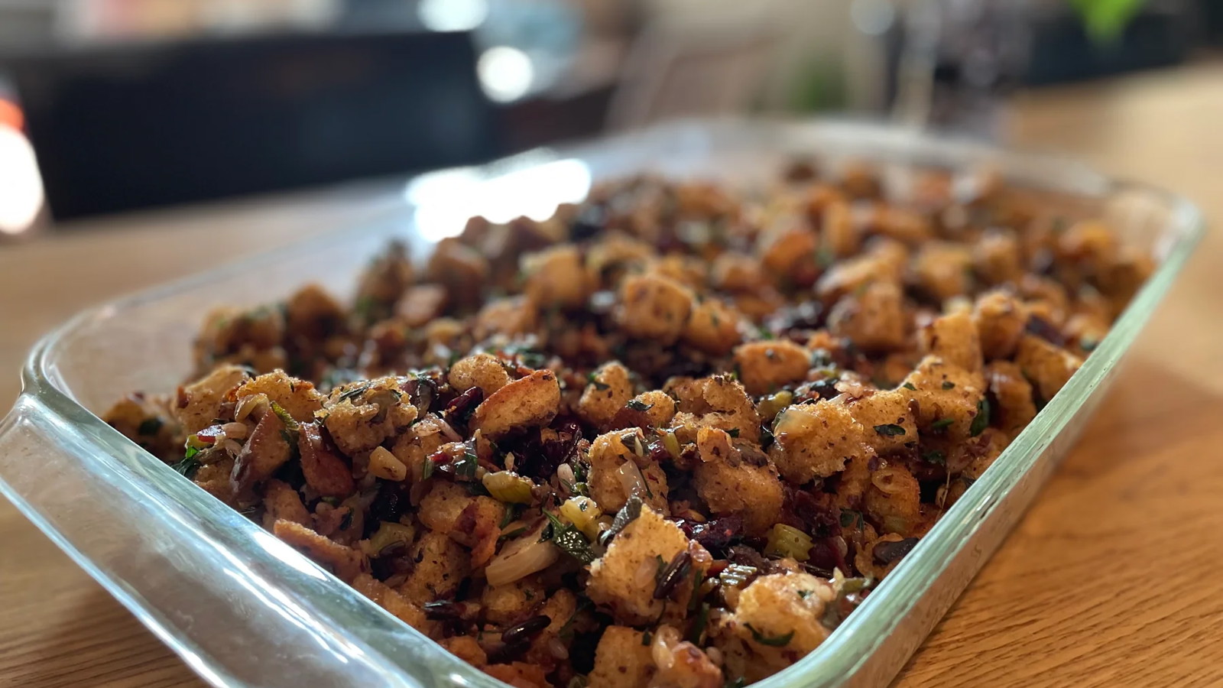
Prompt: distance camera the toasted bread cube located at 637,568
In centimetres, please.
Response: approximately 27.6 cm

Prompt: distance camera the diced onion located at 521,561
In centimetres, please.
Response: approximately 28.8 cm

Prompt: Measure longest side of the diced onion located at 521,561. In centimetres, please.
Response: approximately 1.7 cm

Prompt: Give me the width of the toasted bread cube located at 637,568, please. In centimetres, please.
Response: approximately 2.0 cm

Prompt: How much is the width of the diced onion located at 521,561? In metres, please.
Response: approximately 0.007 m

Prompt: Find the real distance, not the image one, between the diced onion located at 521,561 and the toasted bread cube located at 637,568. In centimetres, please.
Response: approximately 2.8 cm

